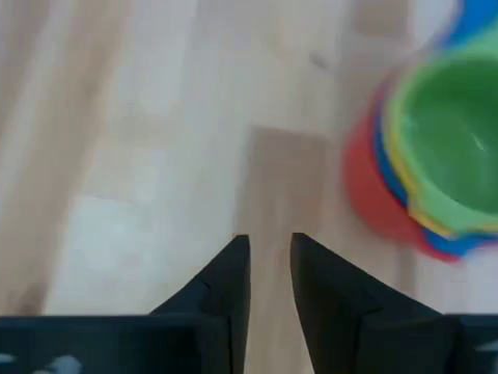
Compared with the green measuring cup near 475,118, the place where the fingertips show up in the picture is lower.
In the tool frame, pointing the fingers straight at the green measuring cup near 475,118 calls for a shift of 100 mm to the right and 34 mm up.
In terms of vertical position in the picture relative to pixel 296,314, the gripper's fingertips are further up.
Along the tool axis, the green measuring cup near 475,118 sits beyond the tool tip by 60 mm.
